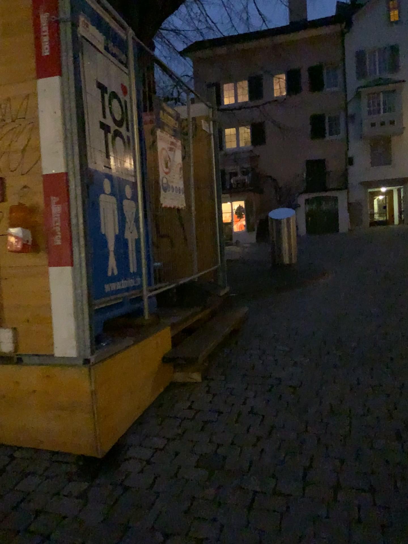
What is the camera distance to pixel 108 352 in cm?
257

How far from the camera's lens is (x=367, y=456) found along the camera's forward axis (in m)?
2.37

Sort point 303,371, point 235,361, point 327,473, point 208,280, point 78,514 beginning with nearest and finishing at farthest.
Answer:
point 78,514, point 327,473, point 303,371, point 235,361, point 208,280

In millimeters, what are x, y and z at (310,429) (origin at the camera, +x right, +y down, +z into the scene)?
(635, 967, 2668)

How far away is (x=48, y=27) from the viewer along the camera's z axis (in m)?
2.39

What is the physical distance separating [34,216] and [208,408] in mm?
1630

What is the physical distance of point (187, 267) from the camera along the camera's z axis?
430 centimetres

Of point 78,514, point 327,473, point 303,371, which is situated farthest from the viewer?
point 303,371

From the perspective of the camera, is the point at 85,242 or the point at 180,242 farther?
the point at 180,242

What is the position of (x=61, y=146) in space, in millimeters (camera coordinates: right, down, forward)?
(-753, -636, 2398)

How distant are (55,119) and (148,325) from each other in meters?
1.64

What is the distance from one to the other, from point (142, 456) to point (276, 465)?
2.35 feet

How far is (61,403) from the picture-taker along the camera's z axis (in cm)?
248

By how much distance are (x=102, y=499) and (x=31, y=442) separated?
0.71 metres

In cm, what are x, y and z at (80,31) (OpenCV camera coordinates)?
(-73, -139, 267)

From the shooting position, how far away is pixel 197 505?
2.02m

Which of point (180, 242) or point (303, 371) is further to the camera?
point (180, 242)

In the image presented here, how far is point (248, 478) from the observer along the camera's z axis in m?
2.23

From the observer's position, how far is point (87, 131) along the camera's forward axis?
2.63 metres

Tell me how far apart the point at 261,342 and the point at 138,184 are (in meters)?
1.96

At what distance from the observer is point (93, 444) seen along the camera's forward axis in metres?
2.47

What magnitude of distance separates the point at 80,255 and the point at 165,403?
1.26m

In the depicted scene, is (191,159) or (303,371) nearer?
(303,371)
